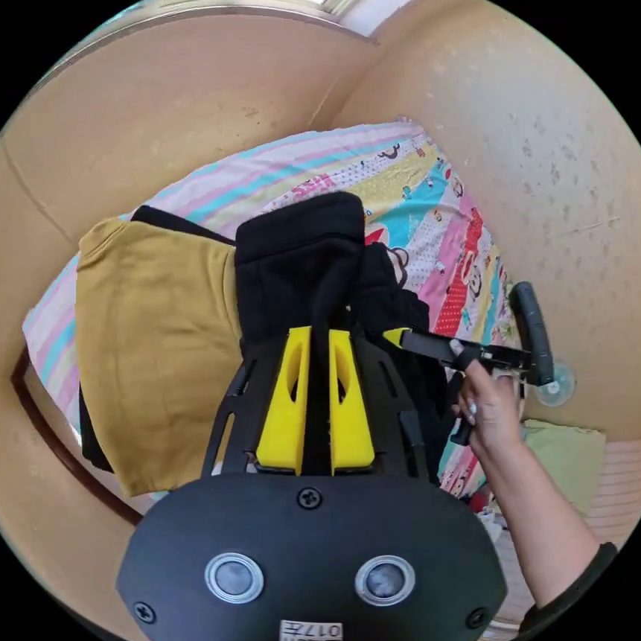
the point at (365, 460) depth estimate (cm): 5.8
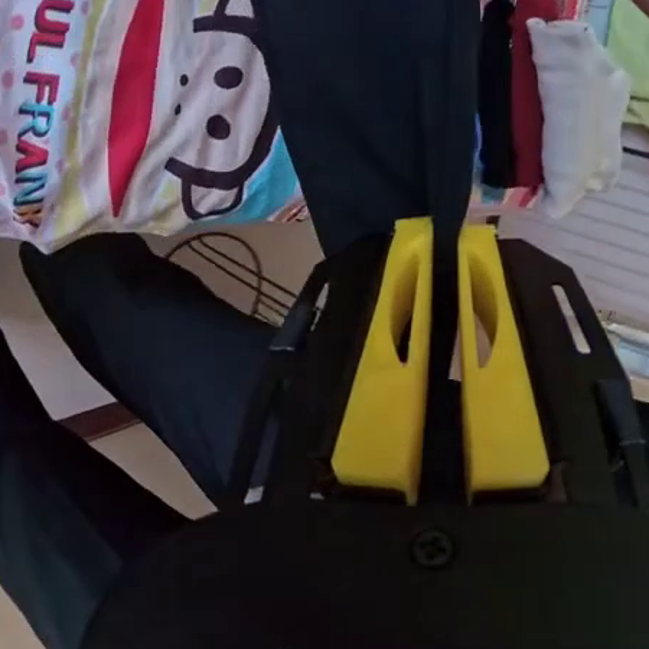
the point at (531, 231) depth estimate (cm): 183.0
